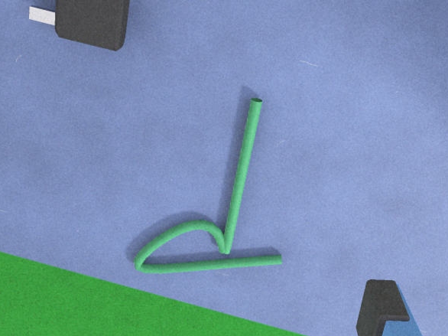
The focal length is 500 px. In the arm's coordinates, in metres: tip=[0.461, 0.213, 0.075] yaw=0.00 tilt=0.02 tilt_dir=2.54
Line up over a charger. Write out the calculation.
Charger: pixel (87, 21)
Going straight down, the gripper lands at: (214, 102)
Offset right in the picture: about -0.063 m
Offset up in the picture: about 0.045 m
Picture right, in the arm's axes = (cos(yaw), sin(yaw)) = (cos(0.00), sin(0.00)) = (1.000, 0.000)
Picture up, in the arm's axes = (-sin(yaw), cos(yaw)) = (0.000, 1.000)
Move = offset right * picture right + offset up * picture up = -0.063 * (1.000, 0.000) + 0.045 * (0.000, 1.000) = (-0.063, 0.045) m
Goal = tip + move = (0.461, 0.213) + (-0.063, 0.045) = (0.398, 0.258) m
Length of the move = sqrt((-0.063)^2 + 0.045^2) = 0.077 m
Lined up to begin with (within 0.02 m)? 0.077 >= 0.02, so no
